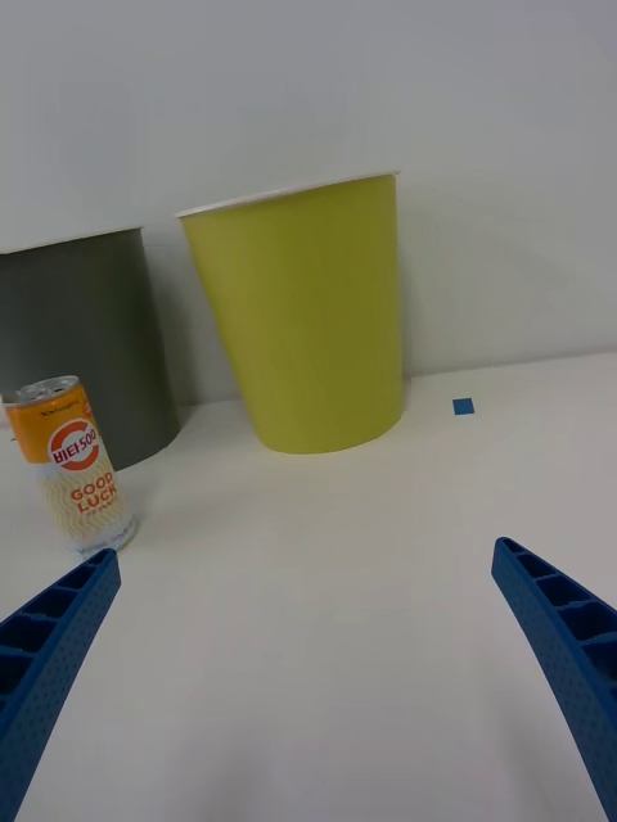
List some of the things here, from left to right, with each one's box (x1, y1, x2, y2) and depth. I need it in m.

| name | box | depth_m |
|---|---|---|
| dark gray bucket | [0, 229, 179, 469] | 0.465 |
| orange beverage can | [4, 376, 136, 557] | 0.341 |
| yellow-green bucket | [177, 172, 402, 453] | 0.411 |
| small blue square | [452, 398, 474, 415] | 0.514 |

